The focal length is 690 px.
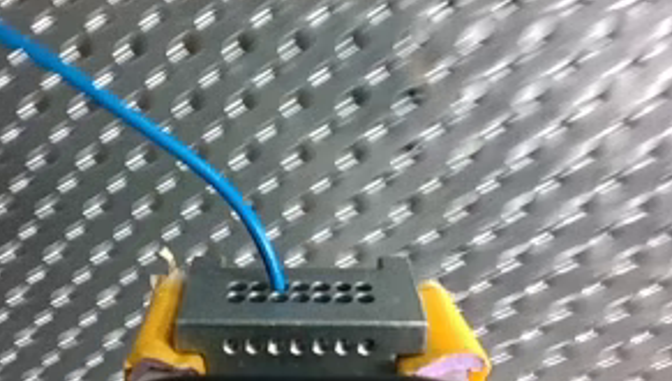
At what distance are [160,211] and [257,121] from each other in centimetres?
5.4

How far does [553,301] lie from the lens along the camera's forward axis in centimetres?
26.8

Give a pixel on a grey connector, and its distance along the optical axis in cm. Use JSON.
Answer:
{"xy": [301, 310], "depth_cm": 11.5}

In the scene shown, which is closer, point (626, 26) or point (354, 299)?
point (354, 299)

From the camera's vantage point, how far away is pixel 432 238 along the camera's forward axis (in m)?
0.263

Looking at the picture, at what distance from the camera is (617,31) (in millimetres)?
232

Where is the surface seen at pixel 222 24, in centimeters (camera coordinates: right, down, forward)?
(-3.9, -5.8, 24.0)

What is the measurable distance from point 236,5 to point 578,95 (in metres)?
0.119

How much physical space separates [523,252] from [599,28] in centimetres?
8.2

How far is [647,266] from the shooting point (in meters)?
0.260

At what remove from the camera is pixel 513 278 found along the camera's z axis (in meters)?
0.266

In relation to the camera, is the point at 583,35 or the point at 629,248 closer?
the point at 583,35

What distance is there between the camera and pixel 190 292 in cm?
11.9

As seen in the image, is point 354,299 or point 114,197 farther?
point 114,197

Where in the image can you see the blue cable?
[91, 88]

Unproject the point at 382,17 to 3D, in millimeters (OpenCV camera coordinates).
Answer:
(15, -58, 236)

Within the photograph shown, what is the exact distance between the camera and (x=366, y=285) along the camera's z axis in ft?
0.401

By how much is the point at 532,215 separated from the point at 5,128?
0.654 feet

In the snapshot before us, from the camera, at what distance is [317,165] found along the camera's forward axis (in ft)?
0.838
